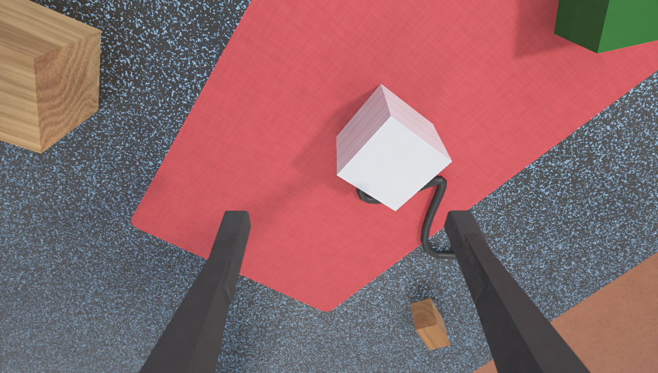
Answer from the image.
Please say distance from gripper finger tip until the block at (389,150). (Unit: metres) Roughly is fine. 0.06 meters.
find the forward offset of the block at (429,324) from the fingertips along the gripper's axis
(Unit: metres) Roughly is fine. 0.07 meters.
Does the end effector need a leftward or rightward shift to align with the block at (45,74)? Left.
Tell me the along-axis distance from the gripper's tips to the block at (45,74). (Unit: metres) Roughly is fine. 0.06 meters.
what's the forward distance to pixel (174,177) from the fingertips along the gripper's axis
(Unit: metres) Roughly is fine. 0.11 meters.
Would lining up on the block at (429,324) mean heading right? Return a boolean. True
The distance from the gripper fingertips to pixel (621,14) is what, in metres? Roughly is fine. 0.15 meters.
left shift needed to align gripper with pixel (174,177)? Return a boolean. True
